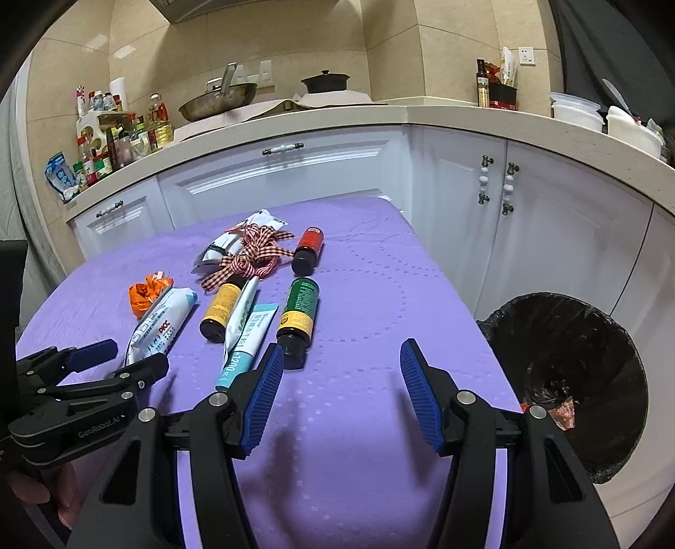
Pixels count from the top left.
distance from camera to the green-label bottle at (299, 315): 0.172 m
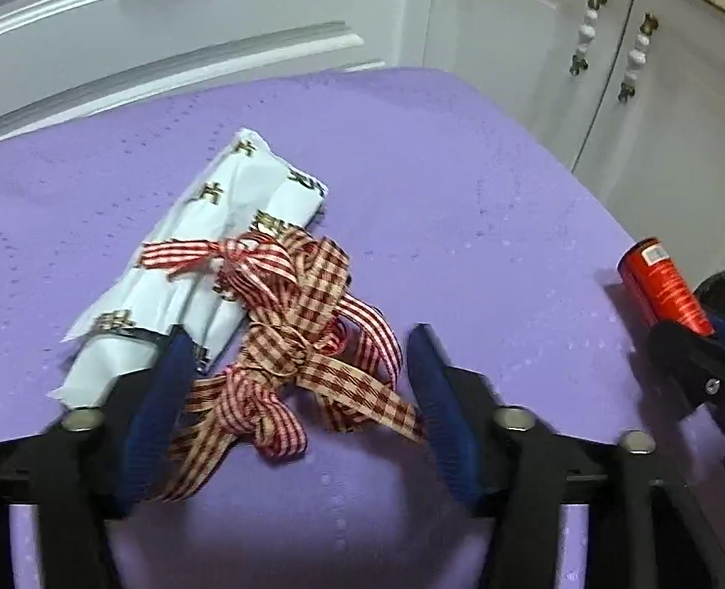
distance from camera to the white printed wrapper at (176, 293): 0.120 m
